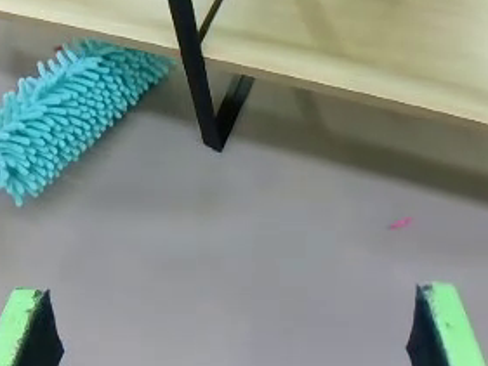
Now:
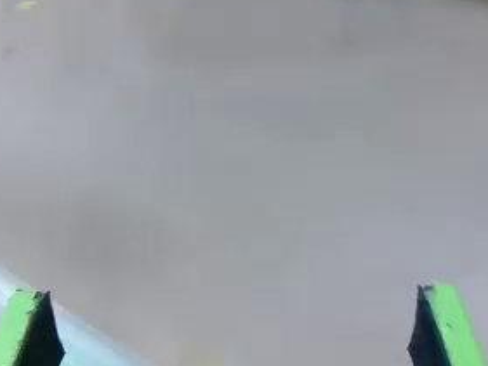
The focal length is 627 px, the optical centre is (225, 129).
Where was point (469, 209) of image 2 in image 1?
[328, 353]
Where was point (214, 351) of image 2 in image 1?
out of view
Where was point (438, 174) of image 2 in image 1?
[298, 323]
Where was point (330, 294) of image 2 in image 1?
out of view
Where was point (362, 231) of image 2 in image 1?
out of view
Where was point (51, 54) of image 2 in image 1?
out of view
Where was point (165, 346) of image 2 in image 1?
out of view
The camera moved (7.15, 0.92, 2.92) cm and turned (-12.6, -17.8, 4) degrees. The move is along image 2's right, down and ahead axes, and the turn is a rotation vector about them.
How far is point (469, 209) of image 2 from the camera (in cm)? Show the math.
In image 1: (328, 353)
Lens distortion: too large to triangulate
Depth ≈ 50.0 cm
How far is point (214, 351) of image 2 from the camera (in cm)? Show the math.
In image 1: out of view, so can't triangulate
Depth ≈ 55.5 cm
